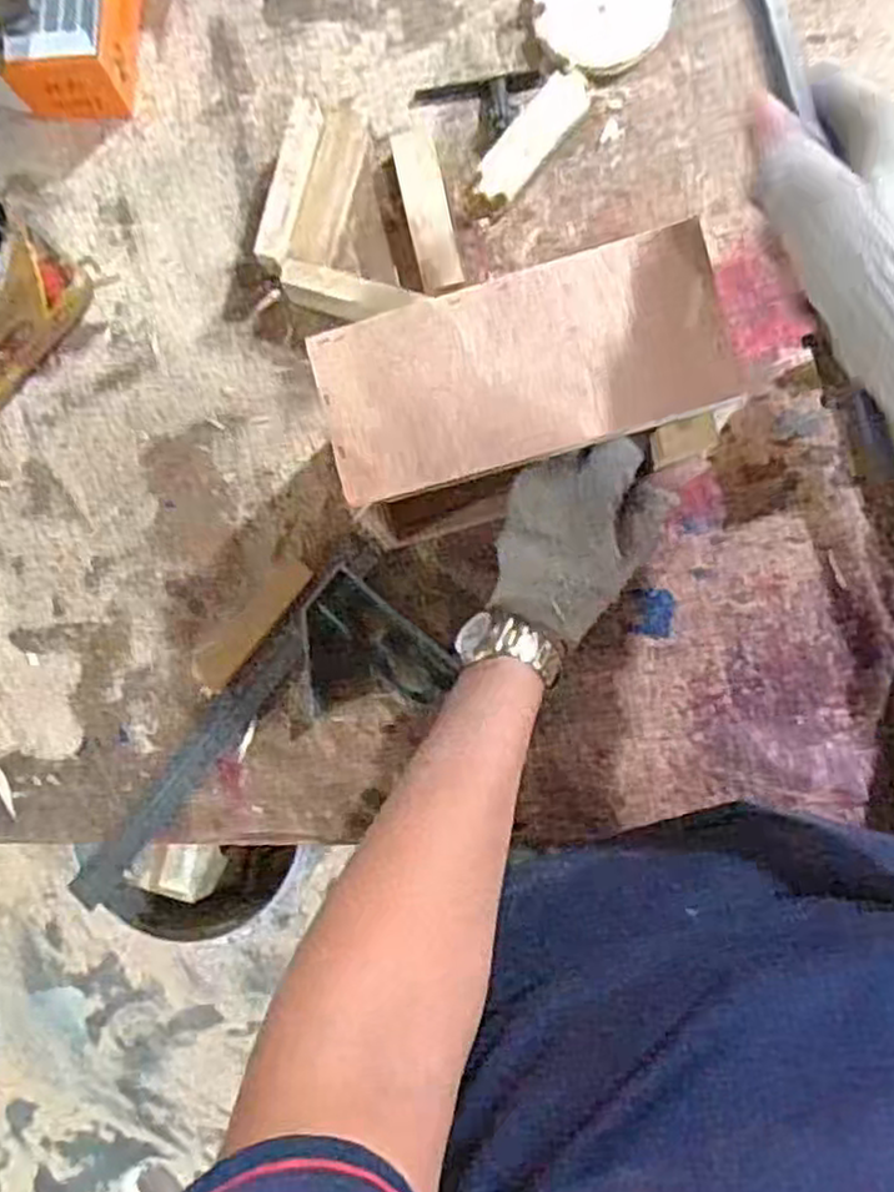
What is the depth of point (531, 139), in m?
0.531
